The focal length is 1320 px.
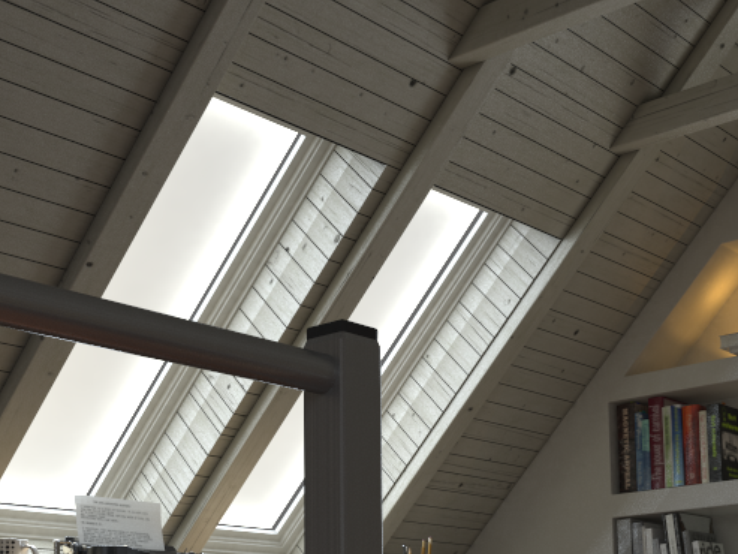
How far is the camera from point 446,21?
275 cm

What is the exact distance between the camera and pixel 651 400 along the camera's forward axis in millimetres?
3621

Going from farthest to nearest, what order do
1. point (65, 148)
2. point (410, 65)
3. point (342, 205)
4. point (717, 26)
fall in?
point (717, 26), point (342, 205), point (410, 65), point (65, 148)

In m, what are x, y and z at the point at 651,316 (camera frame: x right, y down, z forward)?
(0.79, 0.11, 3.66)

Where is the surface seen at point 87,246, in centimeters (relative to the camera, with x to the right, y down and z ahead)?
(-52, -5, 257)

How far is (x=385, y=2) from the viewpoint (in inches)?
104

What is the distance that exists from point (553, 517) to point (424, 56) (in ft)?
5.06

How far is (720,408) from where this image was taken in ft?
11.4

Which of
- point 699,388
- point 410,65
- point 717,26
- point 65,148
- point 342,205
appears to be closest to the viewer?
point 65,148

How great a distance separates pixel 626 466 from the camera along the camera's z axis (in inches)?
143

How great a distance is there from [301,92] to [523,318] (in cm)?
97

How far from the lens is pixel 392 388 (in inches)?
141

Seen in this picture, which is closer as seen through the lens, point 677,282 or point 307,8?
point 307,8

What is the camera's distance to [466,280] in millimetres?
3503

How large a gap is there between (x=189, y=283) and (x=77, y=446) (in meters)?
0.49

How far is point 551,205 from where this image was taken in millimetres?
3231

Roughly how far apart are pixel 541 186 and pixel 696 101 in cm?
41

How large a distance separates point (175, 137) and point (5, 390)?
614 millimetres

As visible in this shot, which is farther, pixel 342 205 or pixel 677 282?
pixel 677 282

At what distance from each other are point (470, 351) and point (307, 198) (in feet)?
2.21

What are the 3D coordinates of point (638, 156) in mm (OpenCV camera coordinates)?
(654, -292, 3233)

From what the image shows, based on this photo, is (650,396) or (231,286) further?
(650,396)

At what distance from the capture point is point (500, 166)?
10.1 ft
